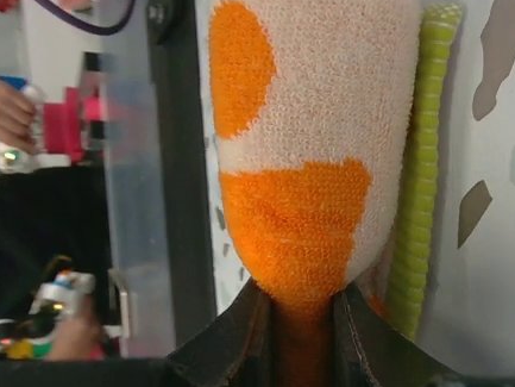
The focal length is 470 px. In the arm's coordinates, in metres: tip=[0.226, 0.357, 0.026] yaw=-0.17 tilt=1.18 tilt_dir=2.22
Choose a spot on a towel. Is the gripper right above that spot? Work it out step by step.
Towel: at (314, 29)
Going straight down, the gripper lands at: (361, 272)
Error right in the image ≈ 0.034 m (measured in the arm's xy plane; from this camera angle, the point appears left of the landing spot)
Error up in the image ≈ 0.069 m
Image right, in the arm's axes = (cos(yaw), sin(yaw)) = (cos(-0.17), sin(-0.17)) = (0.986, -0.169)
Image up, in the arm's axes = (-sin(yaw), cos(yaw)) = (0.169, 0.986)
Move = error right × image right + error up × image up = 0.034 × (0.986, -0.169) + 0.069 × (0.169, 0.986) = (0.045, 0.062) m
Goal = tip + move = (0.226, 0.357) + (0.045, 0.062) = (0.271, 0.419) m
Length of the move = √(0.045² + 0.062²) = 0.077 m
Lined up (within 0.02 m)? 0.077 ≥ 0.02, so no
